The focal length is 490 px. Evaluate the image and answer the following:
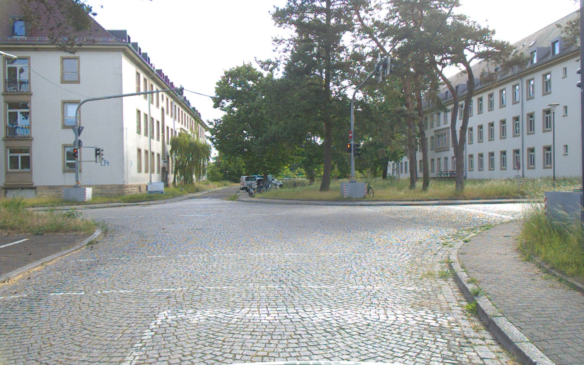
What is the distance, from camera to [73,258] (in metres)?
10.1

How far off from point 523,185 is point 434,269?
25.2m

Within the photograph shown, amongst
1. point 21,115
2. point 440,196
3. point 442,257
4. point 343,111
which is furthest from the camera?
point 21,115

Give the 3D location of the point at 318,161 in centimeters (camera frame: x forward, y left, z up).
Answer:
(7612, -327, 270)

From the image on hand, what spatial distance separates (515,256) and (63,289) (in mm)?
7569

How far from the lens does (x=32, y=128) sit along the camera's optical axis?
4019 centimetres

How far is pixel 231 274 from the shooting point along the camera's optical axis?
25.2 feet

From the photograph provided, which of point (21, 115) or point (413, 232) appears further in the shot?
point (21, 115)

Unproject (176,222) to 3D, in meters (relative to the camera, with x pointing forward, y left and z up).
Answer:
(17.33, 4.23, -1.45)

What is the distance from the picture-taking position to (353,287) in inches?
271

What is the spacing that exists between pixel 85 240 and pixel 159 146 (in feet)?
145

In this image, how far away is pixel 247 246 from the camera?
10834 millimetres

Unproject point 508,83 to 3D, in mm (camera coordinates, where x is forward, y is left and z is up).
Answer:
(56680, -24376, 10537)

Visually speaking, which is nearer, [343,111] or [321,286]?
[321,286]

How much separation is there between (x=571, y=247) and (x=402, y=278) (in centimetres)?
271

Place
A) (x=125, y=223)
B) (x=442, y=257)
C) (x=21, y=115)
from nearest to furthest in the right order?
(x=442, y=257) < (x=125, y=223) < (x=21, y=115)

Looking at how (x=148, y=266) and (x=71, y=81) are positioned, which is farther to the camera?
(x=71, y=81)

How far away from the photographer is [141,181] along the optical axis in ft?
153

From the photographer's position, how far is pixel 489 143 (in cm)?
6135

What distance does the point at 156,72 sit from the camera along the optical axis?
50510 millimetres

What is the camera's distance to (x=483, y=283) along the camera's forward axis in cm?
679

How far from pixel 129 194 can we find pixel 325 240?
3365cm

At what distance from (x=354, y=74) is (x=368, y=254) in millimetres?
25724
